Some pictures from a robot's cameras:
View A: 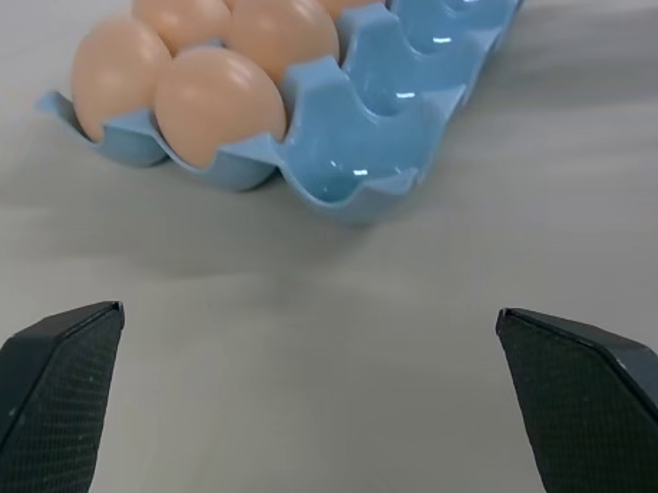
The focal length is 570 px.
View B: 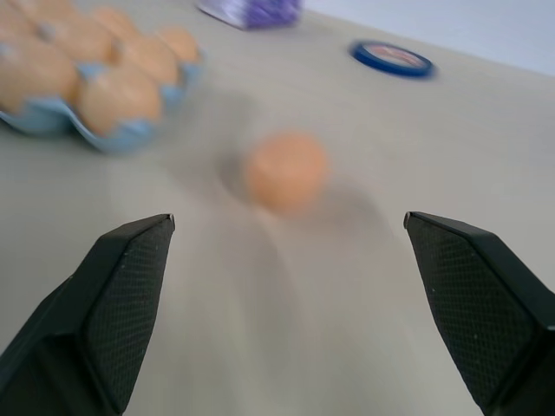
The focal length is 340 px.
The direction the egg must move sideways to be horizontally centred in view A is right.
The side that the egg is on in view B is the left.
